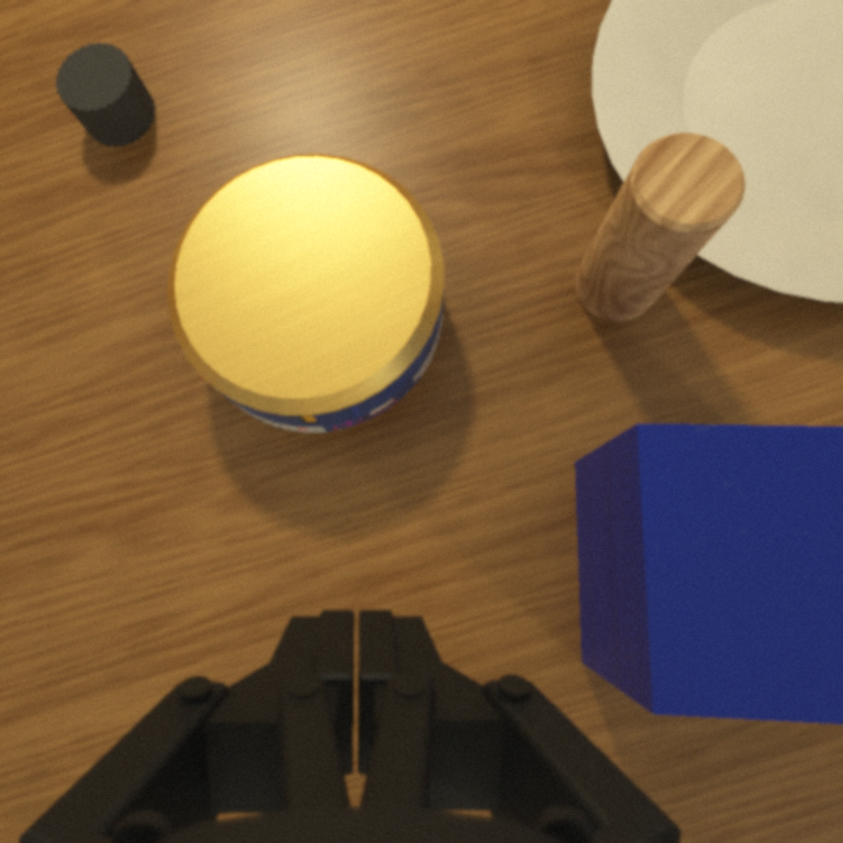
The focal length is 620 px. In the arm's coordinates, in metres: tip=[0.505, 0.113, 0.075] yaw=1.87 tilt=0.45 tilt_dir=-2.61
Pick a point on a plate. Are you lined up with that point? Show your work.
Plate: at (793, 130)
Where the gripper would land: (386, 609)
Gap right in the picture ≈ 0.143 m
Gap up in the picture ≈ 0.160 m
Picture right, in the arm's axes = (cos(yaw), sin(yaw)) = (cos(1.87), sin(1.87)) = (-0.295, 0.956)
Picture up, in the arm's axes = (-sin(yaw), cos(yaw)) = (-0.956, -0.295)
Move = gap right · picture right + gap up · picture up = 0.143 · (-0.295, 0.956) + 0.160 · (-0.956, -0.295) = (-0.195, 0.090) m
Target = tip + move = (0.505, 0.113) + (-0.195, 0.090) = (0.310, 0.203) m
Distance to move = √((-0.195)² + 0.090²) = 0.215 m
Lined up (within 0.02 m)? 0.215 ≥ 0.02, so no
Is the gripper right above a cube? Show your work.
Cube: at (764, 572)
Where the gripper would land: (386, 609)
Gap right in the picture ≈ 0.085 m
Gap up in the picture ≈ 0.014 m
Picture right, in the arm's axes = (cos(yaw), sin(yaw)) = (cos(1.87), sin(1.87)) = (-0.295, 0.956)
Picture up, in the arm's axes = (-sin(yaw), cos(yaw)) = (-0.956, -0.295)
Move = gap right · picture right + gap up · picture up = 0.085 · (-0.295, 0.956) + 0.014 · (-0.956, -0.295) = (-0.038, 0.077) m
Target = tip + move = (0.505, 0.113) + (-0.038, 0.077) = (0.467, 0.190) m
Distance to move = √((-0.038)² + 0.077²) = 0.086 m
Lined up (within 0.02 m)? 0.086 ≥ 0.02, so no
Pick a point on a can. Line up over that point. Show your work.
Can: at (309, 292)
Where the gripper would land: (386, 609)
Gap right in the picture ≈ -0.019 m
Gap up in the picture ≈ 0.093 m
Picture right, in the arm's axes = (cos(yaw), sin(yaw)) = (cos(1.87), sin(1.87)) = (-0.295, 0.956)
Picture up, in the arm's axes = (-sin(yaw), cos(yaw)) = (-0.956, -0.295)
Move = gap right · picture right + gap up · picture up = -0.019 · (-0.295, 0.956) + 0.093 · (-0.956, -0.295) = (-0.083, -0.046) m
Target = tip + move = (0.505, 0.113) + (-0.083, -0.046) = (0.422, 0.067) m
Distance to move = √((-0.083)² + (-0.046)²) = 0.095 m
Lined up before moving (within 0.02 m)? 0.095 ≥ 0.02, so no
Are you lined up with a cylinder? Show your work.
Cylinder: at (659, 224)
Where the gripper would land: (386, 609)
Gap right in the picture ≈ 0.071 m
Gap up in the picture ≈ 0.095 m
Picture right, in the arm's axes = (cos(yaw), sin(yaw)) = (cos(1.87), sin(1.87)) = (-0.295, 0.956)
Picture up, in the arm's axes = (-sin(yaw), cos(yaw)) = (-0.956, -0.295)
Move = gap right · picture right + gap up · picture up = 0.071 · (-0.295, 0.956) + 0.095 · (-0.956, -0.295) = (-0.112, 0.040) m
Target = tip + move = (0.505, 0.113) + (-0.112, 0.040) = (0.393, 0.153) m
Distance to move = √((-0.112)² + 0.040²) = 0.119 m
Lined up (within 0.02 m)? 0.119 ≥ 0.02, so no
